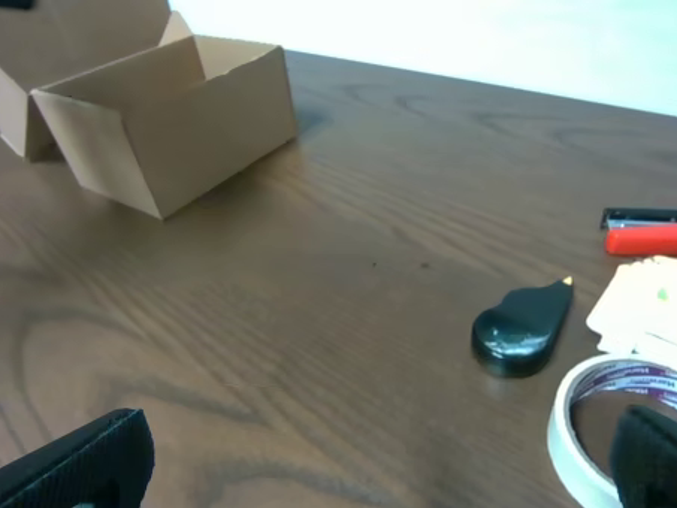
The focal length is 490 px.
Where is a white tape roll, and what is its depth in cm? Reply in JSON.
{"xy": [610, 372], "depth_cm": 26.0}
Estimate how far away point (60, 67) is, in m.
0.84
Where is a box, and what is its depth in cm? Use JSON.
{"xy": [168, 118], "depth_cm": 40.2}
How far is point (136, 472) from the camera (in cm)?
9.1
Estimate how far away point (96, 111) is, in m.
0.38
